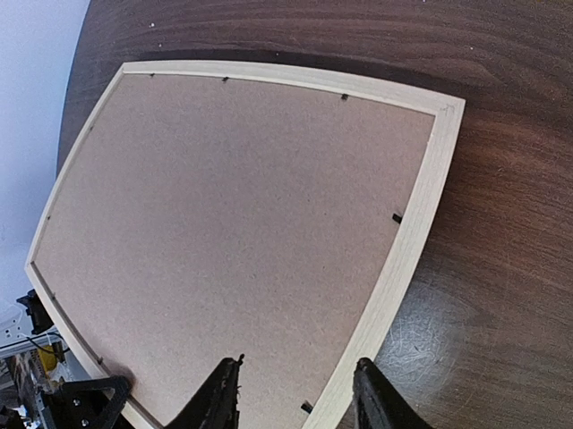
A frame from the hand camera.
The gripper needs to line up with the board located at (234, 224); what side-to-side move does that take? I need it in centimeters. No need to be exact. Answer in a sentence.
The left/right displacement of the board located at (234, 224) relative to the tool tip is 5 cm to the left.
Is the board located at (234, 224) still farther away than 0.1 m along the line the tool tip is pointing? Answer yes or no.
Yes
